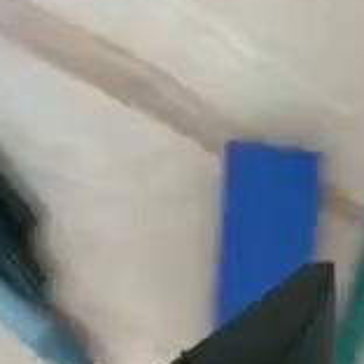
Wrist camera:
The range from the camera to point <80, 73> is seventeen centimetres.
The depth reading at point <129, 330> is eighteen centimetres.
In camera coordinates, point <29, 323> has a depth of eighteen centimetres.
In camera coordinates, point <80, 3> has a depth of seventeen centimetres.
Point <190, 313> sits seventeen centimetres from the camera.
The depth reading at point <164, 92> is seventeen centimetres.
